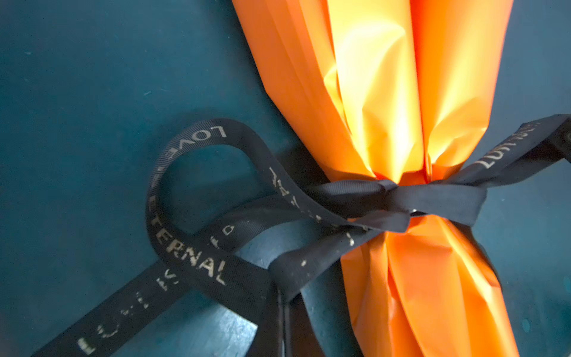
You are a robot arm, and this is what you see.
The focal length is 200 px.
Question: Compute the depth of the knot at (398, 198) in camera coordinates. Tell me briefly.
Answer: Somewhere near 9.7 centimetres.

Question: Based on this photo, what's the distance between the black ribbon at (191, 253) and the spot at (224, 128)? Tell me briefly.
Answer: About 6.6 centimetres apart.

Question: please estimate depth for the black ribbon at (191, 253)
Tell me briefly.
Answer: Approximately 10.2 centimetres.

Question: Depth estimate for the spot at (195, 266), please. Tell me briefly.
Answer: The depth is 10.0 centimetres.

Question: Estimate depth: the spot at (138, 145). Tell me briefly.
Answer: Approximately 12.0 centimetres.

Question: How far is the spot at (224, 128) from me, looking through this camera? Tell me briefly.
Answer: About 11.8 centimetres.

